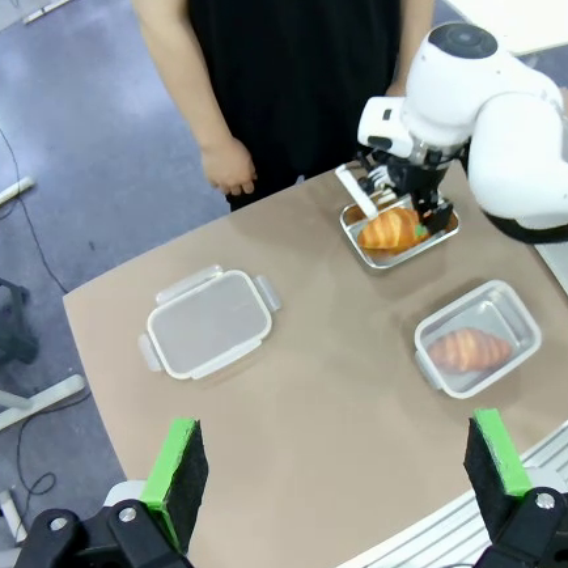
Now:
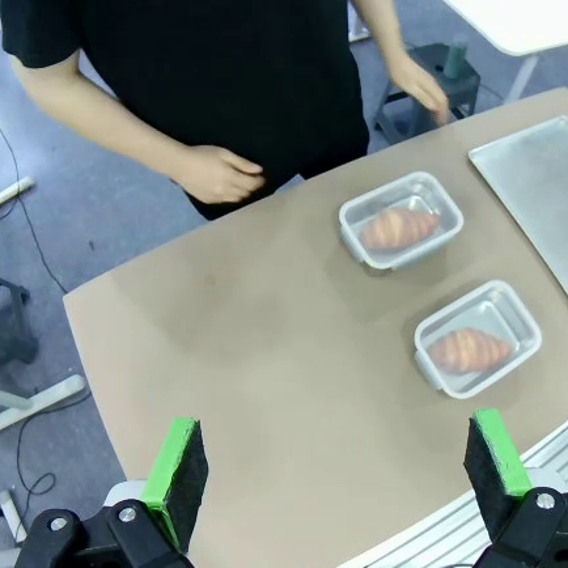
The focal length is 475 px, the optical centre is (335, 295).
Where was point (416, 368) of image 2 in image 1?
[416, 368]
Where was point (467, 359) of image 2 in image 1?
[467, 358]
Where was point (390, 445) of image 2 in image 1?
[390, 445]
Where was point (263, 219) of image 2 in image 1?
[264, 219]
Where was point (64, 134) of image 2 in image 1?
[64, 134]
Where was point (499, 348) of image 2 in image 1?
[499, 348]
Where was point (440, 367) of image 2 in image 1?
[440, 366]
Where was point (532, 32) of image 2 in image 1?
[531, 32]
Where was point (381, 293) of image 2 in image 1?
[381, 293]
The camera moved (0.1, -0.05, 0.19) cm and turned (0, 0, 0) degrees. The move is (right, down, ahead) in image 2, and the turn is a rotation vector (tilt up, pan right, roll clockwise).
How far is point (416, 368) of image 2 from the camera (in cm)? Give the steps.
In image 1: (416, 368)
Lens distortion: small
Without the rotation = (416, 368) rotated by (0, 0, 0) degrees = (416, 368)
Shift in x = 416 - 416 = 0 px, too small to triangulate
Estimated depth: about 74.1 cm
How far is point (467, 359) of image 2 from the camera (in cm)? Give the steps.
In image 1: (467, 358)
Lens distortion: small
Without the rotation = (467, 358) rotated by (0, 0, 0) degrees = (467, 358)
Shift in y = 358 - 359 = -1 px, too small to triangulate
Estimated depth: about 70.8 cm
